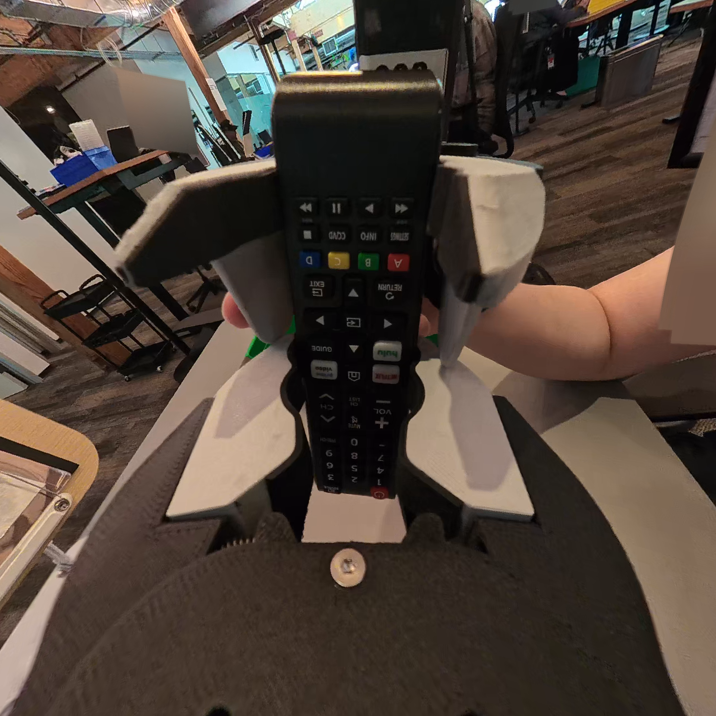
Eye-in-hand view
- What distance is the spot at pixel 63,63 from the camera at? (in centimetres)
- It's about 471.1 centimetres away.
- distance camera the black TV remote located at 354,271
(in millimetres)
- About 94 millimetres from the camera.
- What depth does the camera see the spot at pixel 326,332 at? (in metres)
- Around 0.107 metres.
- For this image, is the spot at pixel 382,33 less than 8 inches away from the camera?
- Yes.
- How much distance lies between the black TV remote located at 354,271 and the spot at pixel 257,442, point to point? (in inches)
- 2.3 inches
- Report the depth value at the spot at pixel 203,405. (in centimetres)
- About 8.7 centimetres.
